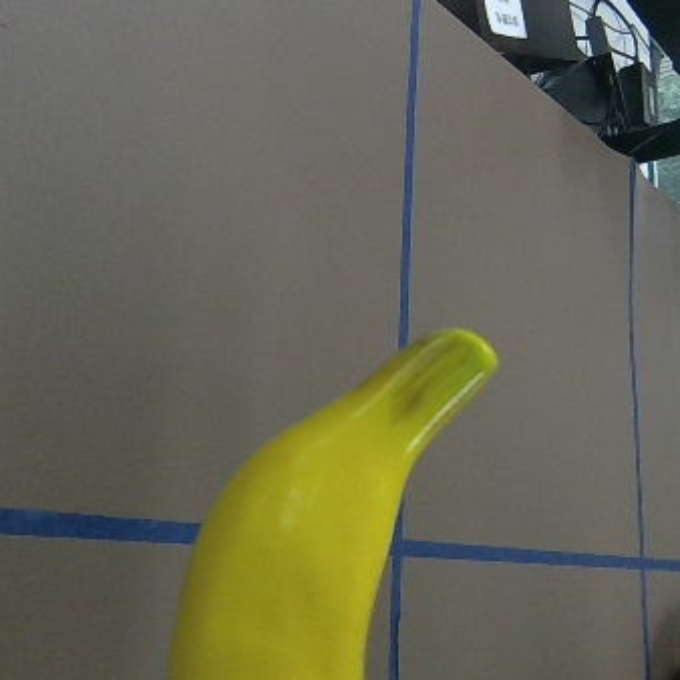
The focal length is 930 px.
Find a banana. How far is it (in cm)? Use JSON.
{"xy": [296, 534], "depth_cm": 17.7}
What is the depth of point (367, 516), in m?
0.188
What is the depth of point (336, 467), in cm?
18.8
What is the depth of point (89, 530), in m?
0.404
